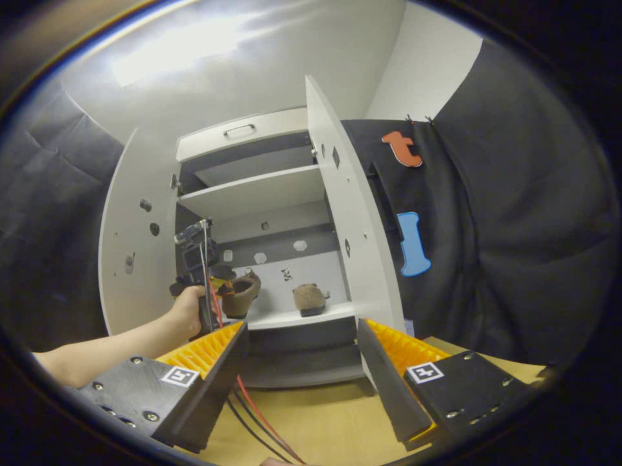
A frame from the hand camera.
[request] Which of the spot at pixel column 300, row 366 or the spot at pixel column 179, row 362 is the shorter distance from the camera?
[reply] The spot at pixel column 179, row 362.
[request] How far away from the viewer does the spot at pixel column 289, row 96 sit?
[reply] The depth is 61.7 inches.
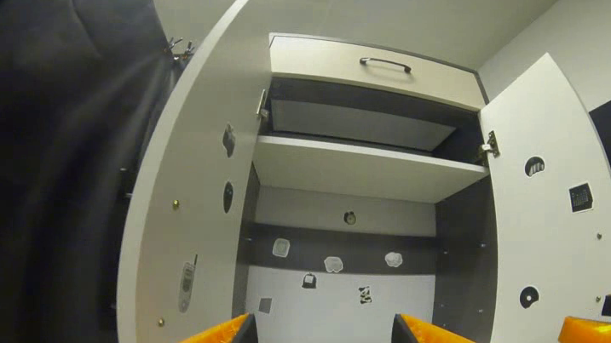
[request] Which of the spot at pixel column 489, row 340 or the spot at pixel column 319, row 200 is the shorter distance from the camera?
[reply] The spot at pixel column 489, row 340.
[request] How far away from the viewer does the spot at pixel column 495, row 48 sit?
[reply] The depth is 56.9 inches.
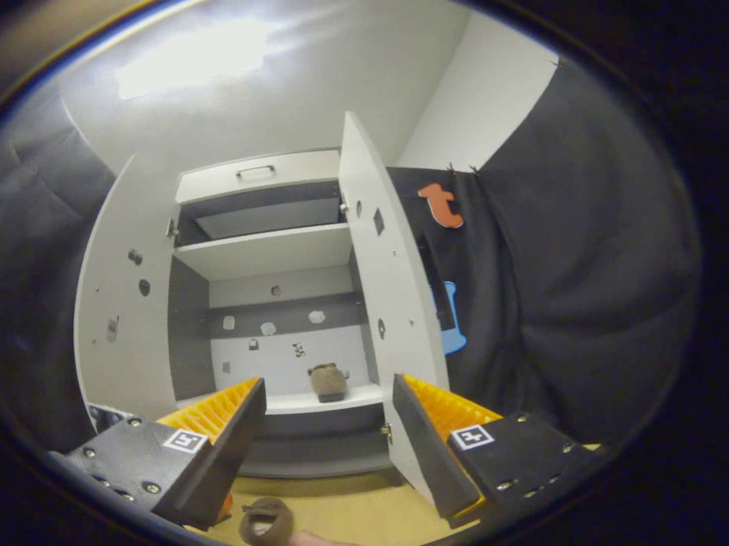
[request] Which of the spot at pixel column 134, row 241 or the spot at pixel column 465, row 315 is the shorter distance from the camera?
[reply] The spot at pixel column 134, row 241.
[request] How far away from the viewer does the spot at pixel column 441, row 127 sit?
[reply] The depth is 57.7 inches.
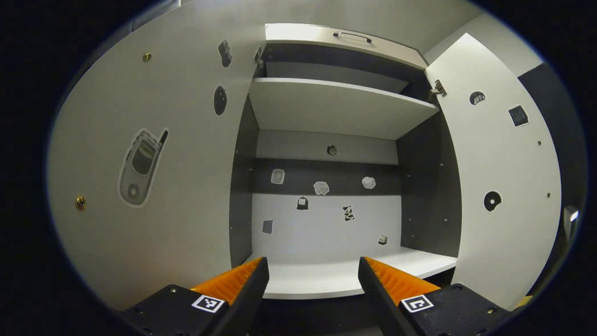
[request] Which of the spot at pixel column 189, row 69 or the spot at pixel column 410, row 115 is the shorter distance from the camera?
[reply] The spot at pixel column 189, row 69.
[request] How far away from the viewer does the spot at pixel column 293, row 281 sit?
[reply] The depth is 11.0 inches.
